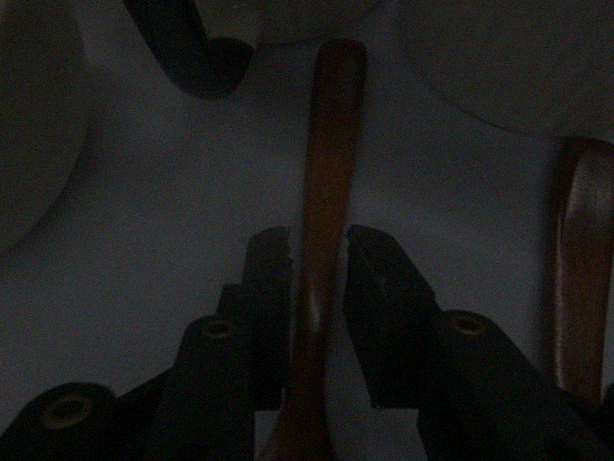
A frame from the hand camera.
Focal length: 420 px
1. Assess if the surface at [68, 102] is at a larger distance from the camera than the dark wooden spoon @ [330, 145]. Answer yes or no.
no
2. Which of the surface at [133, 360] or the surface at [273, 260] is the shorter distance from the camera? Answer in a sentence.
For the surface at [133, 360] versus the surface at [273, 260], closer to the camera is the surface at [273, 260].
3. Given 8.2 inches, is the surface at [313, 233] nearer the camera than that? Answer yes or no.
yes
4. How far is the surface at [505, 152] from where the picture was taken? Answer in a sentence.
The surface at [505, 152] has a depth from the camera of 5.0 inches.
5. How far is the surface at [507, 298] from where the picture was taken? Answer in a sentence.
The distance from the camera to the surface at [507, 298] is 4.6 inches.
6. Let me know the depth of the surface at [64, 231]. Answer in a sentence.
The z-distance from the camera to the surface at [64, 231] is 4.7 inches.
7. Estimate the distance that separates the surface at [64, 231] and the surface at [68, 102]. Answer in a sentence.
The 3D distance between the surface at [64, 231] and the surface at [68, 102] comes to 1.7 inches.
